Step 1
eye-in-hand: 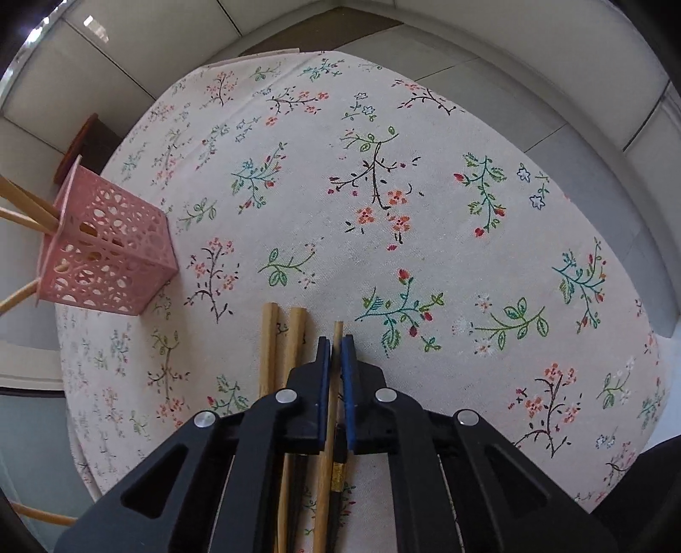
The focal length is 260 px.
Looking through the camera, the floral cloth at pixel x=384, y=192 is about 13.9 centimetres away.
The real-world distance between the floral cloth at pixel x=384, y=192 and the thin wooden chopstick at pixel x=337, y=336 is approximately 8.2 centimetres.
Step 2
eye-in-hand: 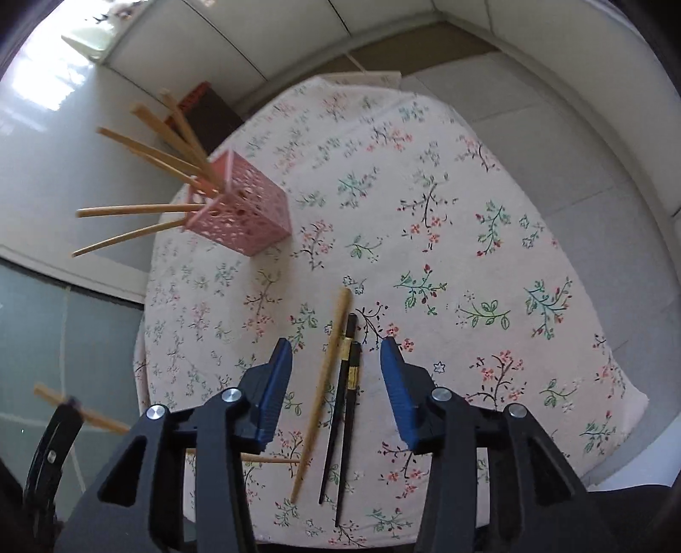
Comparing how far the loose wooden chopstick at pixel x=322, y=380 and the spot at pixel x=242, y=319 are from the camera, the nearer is the loose wooden chopstick at pixel x=322, y=380.
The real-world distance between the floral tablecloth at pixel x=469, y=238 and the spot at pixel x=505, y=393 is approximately 13.1 centimetres.
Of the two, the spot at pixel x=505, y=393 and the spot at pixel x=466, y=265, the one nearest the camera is the spot at pixel x=505, y=393.
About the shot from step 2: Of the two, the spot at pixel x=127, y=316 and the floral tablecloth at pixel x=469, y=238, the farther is the spot at pixel x=127, y=316.
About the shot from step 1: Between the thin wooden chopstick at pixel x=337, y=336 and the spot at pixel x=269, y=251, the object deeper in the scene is the spot at pixel x=269, y=251.
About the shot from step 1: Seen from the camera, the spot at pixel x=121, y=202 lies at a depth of 13.7 centimetres.
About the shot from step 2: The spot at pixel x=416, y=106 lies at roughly 26.2 centimetres from the camera.
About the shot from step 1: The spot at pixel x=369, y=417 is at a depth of 7.3 centimetres.
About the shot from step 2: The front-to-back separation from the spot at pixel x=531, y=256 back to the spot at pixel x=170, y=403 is 15.8 centimetres.
